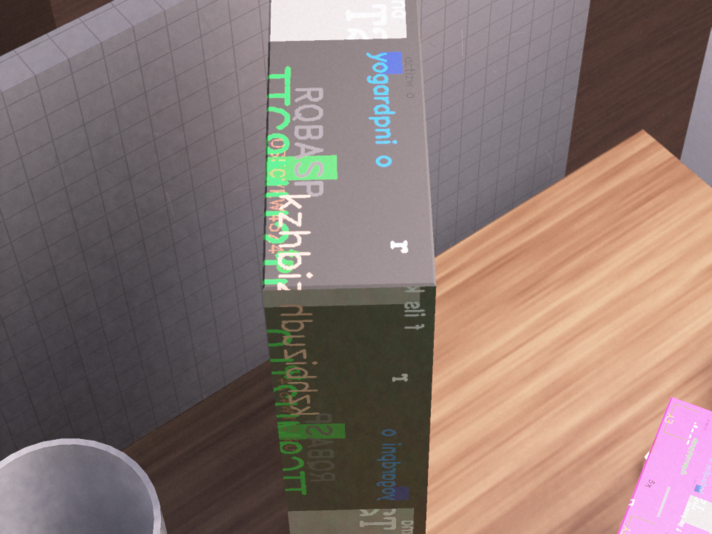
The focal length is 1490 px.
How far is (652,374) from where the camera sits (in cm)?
80.7

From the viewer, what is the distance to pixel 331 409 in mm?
522

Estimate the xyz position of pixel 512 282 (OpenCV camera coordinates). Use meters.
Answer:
(0.089, 0.009, 0.846)

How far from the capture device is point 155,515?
2.116 ft

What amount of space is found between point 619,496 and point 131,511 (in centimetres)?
24.8

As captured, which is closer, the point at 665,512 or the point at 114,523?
the point at 665,512

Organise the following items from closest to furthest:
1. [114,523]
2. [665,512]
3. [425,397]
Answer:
[425,397] → [665,512] → [114,523]

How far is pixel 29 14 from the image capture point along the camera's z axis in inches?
67.51

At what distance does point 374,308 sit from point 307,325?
23 millimetres

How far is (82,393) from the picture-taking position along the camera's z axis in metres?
0.852

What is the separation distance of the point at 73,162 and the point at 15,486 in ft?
0.515

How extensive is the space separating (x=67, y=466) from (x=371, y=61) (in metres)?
0.267

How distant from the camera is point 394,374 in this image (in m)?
0.505

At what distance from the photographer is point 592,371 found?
80.9 cm

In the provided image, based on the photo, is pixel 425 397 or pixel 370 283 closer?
pixel 370 283

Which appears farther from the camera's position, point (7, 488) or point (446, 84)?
point (446, 84)

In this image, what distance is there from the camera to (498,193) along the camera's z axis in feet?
3.284

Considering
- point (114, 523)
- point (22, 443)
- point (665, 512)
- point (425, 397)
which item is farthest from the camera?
point (22, 443)

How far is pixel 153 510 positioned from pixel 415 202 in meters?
0.232

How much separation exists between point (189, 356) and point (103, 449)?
0.766 feet

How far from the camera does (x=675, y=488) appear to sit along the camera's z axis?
62.6 centimetres

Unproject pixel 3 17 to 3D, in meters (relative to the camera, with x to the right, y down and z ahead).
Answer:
(-0.401, -0.284, 1.693)

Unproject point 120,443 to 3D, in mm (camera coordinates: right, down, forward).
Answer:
(-145, 109, 913)
